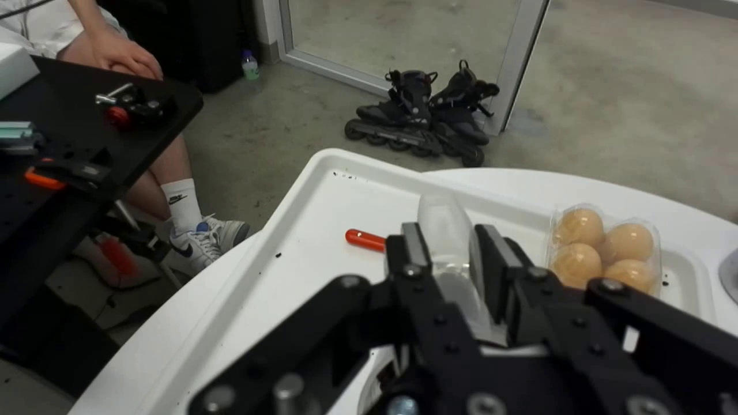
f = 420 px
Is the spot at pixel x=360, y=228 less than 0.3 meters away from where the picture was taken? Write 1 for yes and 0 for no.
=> 0
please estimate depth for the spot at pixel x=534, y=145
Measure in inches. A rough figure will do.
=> 84 inches
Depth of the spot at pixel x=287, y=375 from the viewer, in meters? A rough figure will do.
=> 0.09 meters
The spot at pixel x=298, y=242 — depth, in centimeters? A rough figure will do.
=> 48 centimeters
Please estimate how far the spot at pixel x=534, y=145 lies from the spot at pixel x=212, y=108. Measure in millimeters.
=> 1652 millimeters
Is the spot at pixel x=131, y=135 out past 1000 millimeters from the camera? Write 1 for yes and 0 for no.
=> 0
